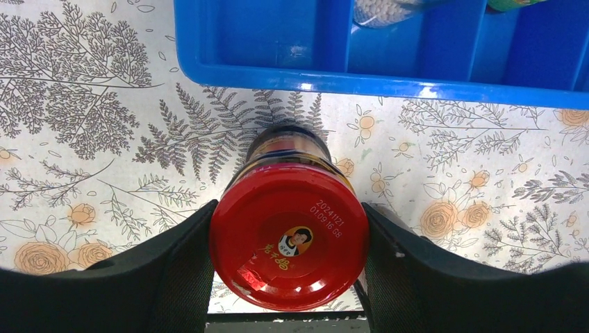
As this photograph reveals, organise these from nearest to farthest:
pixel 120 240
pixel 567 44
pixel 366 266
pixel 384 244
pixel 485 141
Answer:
pixel 384 244
pixel 366 266
pixel 567 44
pixel 120 240
pixel 485 141

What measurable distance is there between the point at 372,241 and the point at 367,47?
0.172m

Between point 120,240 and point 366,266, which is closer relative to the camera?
point 366,266

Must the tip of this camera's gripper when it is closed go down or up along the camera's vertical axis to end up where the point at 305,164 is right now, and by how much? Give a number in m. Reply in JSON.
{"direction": "up", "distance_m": 0.021}

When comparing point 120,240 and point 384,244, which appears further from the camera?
point 120,240

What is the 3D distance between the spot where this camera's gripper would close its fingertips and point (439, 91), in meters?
0.104

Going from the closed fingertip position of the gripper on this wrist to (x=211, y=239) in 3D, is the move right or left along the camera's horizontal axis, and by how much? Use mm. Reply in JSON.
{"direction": "left", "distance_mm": 30}

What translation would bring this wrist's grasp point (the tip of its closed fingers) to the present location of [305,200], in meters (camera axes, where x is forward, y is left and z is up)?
(-0.037, -0.006, 0.007)

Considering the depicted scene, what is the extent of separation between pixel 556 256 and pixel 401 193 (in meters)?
0.217

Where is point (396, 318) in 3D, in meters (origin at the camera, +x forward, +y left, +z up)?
(0.089, -0.030, -0.045)

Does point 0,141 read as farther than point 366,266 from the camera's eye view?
Yes

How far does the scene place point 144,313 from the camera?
6.7 cm

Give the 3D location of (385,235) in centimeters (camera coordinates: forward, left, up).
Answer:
(10.2, -3.1, -2.3)

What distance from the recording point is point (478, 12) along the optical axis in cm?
18.0

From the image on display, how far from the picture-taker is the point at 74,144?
0.225m

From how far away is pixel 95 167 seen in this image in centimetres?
23.2

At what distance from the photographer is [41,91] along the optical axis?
211 millimetres

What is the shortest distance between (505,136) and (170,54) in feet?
0.989

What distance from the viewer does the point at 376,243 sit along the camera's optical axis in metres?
0.110

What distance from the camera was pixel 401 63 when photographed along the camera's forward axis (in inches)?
9.40

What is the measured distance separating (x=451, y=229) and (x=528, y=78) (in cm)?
15.2

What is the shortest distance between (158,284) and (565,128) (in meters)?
0.372

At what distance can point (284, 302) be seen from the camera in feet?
0.398

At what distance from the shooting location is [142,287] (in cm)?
6.6

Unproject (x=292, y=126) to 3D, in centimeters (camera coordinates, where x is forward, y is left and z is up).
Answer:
(24.2, 0.3, 3.5)

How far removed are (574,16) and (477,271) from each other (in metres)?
0.241

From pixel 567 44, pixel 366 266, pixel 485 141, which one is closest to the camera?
pixel 366 266
